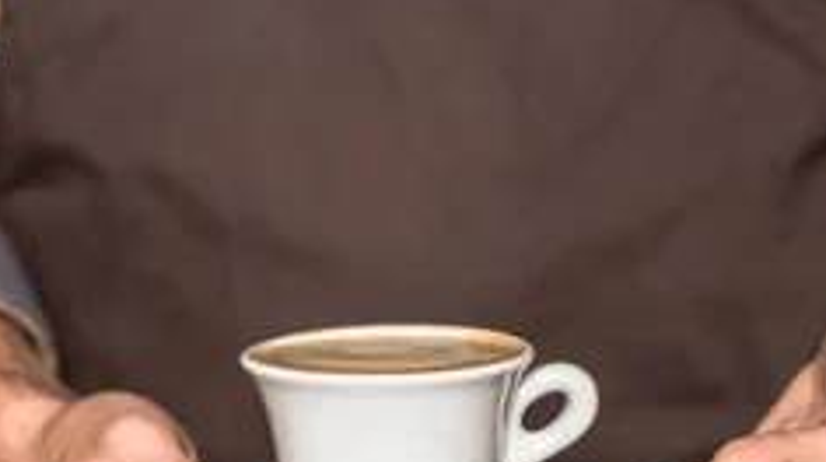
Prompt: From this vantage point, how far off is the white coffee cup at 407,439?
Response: I'd estimate 146 cm.

